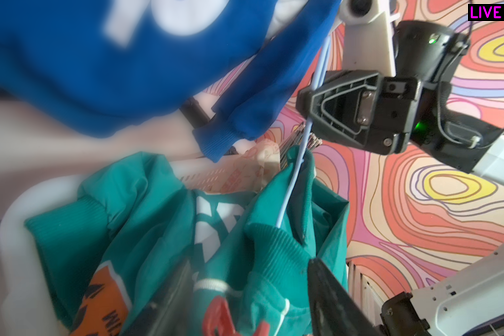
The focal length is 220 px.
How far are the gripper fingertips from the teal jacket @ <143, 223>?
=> 4.2 inches
